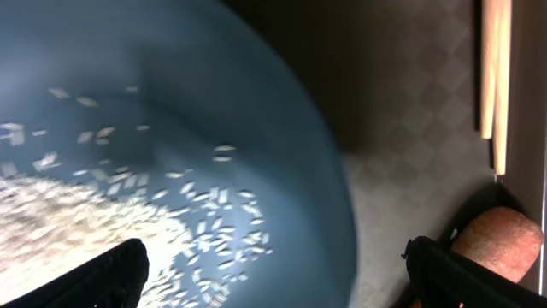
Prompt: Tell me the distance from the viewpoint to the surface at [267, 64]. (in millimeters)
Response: 122mm.

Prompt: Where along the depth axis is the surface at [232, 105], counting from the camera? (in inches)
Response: 4.9in.

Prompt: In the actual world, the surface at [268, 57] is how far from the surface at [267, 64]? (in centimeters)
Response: 0.3cm.

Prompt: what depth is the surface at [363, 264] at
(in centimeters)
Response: 14.4cm.

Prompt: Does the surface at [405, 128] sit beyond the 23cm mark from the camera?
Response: Nope.

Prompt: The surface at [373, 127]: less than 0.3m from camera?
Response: Yep.

